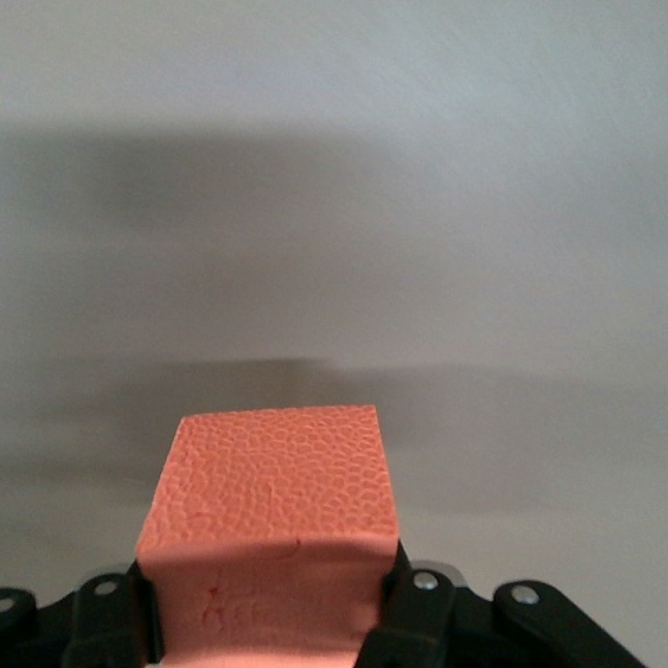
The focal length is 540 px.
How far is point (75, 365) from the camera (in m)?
0.212
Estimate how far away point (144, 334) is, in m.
0.207
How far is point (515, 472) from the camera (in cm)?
22.9
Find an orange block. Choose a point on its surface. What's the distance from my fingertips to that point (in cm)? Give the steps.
Where the fingertips would meet: at (279, 532), depth: about 16.4 cm
Orange block: at (266, 549), depth: about 11.1 cm
Forward = object depth - fingertip depth = 11.1 - 16.4 = -5.3 cm
Right of the fingertips: about 0.1 cm
Down from the fingertips: about -1.6 cm
Distance = sqrt(forward^2 + right^2 + down^2) = sqrt((-5.3)^2 + 0.1^2 + (-1.6)^2) = 5.5 cm
